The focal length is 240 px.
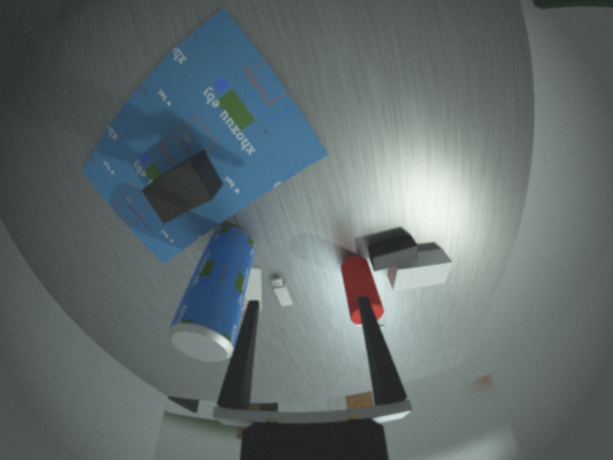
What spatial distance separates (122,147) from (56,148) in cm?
14.1

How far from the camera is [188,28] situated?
0.140 metres

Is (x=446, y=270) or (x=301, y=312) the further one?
(x=301, y=312)

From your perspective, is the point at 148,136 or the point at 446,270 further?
the point at 446,270

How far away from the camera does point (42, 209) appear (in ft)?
0.728

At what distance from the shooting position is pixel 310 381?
0.483 meters

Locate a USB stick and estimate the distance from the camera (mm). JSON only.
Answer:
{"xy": [282, 291], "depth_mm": 294}

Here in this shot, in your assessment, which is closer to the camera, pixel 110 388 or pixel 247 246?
pixel 247 246

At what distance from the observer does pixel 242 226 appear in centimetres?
25.2

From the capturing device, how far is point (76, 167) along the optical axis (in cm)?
19.7

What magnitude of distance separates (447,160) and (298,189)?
161 mm

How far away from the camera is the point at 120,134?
0.179 metres

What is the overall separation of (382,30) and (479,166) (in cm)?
17.8

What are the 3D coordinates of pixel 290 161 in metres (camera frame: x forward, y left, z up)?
(0.207, 0.014, 0.061)

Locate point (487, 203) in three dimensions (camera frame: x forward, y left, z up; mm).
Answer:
(242, -229, 33)

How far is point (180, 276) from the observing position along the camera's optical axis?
292 mm

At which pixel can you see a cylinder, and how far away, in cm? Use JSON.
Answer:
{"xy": [360, 286], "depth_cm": 23.6}

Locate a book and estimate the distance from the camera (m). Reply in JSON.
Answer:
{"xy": [193, 116], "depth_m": 0.179}

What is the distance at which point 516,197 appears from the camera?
0.237 metres

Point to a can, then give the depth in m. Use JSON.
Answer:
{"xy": [215, 297], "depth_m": 0.167}

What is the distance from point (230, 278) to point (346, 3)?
10.16 inches

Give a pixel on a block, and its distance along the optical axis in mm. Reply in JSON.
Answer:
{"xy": [183, 187], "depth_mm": 178}
